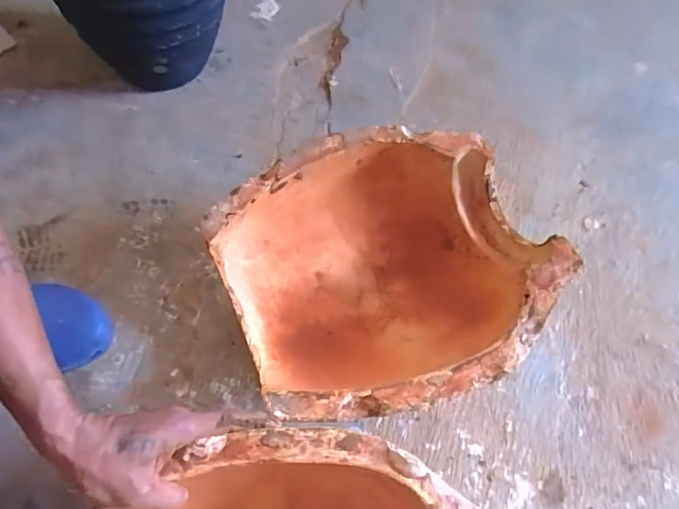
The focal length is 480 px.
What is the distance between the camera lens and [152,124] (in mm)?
707

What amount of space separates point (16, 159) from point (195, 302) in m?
0.330

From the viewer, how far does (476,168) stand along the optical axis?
1.894ft

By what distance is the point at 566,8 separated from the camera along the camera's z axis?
33.66 inches

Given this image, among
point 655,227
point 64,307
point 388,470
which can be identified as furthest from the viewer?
point 655,227

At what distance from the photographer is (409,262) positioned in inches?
24.37

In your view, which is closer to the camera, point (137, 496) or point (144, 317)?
point (137, 496)

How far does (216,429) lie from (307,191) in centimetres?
27.6

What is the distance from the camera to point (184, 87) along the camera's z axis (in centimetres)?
74.1

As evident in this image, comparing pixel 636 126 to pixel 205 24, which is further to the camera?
pixel 636 126

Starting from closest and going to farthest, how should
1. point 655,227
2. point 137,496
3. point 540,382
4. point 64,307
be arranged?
1. point 137,496
2. point 64,307
3. point 540,382
4. point 655,227

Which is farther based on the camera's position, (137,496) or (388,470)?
(388,470)

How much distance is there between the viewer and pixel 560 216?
71.3cm

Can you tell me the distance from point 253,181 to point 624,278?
0.521 meters

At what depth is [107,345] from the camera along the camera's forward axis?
544 mm

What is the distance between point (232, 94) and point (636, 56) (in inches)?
27.19

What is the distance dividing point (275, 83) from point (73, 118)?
308mm

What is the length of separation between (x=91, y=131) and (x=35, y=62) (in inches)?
6.96

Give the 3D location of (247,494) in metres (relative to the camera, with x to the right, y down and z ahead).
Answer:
(-0.086, 0.224, 0.448)

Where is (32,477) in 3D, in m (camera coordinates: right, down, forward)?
(-0.324, 0.235, 0.495)

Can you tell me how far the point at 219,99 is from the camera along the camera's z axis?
756 mm

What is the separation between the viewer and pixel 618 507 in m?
0.549

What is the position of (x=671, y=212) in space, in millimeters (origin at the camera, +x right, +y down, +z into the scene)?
(479, -61, 726)
